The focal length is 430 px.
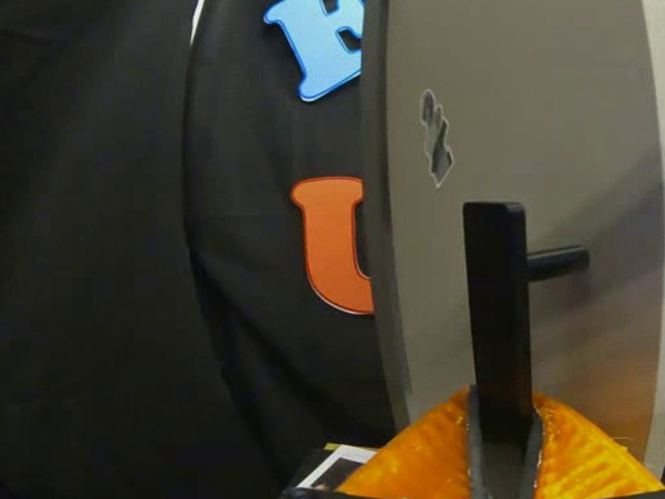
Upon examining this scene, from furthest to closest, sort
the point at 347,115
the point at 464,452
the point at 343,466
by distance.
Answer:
the point at 347,115, the point at 343,466, the point at 464,452

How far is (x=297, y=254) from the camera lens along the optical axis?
31.80 inches

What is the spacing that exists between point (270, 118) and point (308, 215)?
228mm

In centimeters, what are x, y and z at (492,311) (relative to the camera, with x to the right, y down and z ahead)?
(4.3, 2.0, 10.9)

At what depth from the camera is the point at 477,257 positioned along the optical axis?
0.111m

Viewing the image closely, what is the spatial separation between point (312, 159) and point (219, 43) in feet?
1.253

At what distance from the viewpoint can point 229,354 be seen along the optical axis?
88.5 cm

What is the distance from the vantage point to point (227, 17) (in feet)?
2.593

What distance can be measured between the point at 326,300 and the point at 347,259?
3.94 inches

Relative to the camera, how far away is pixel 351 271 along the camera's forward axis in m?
0.777

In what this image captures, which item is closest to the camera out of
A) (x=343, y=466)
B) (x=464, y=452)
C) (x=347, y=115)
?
(x=464, y=452)

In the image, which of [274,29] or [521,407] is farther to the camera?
[274,29]

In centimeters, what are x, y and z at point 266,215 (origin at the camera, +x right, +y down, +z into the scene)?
(-13.2, -7.1, 81.4)

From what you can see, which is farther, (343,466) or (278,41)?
(278,41)

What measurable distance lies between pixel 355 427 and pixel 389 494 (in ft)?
2.822

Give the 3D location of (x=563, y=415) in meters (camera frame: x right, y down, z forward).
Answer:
(0.064, 0.061, 0.105)

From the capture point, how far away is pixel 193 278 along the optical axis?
867 millimetres

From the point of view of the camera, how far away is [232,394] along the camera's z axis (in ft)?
2.967

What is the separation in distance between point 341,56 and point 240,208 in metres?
0.379

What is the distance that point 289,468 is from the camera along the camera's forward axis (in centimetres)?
94.1

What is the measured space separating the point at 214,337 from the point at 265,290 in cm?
18.5

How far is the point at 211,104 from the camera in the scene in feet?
2.680

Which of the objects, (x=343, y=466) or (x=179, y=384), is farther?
(x=179, y=384)
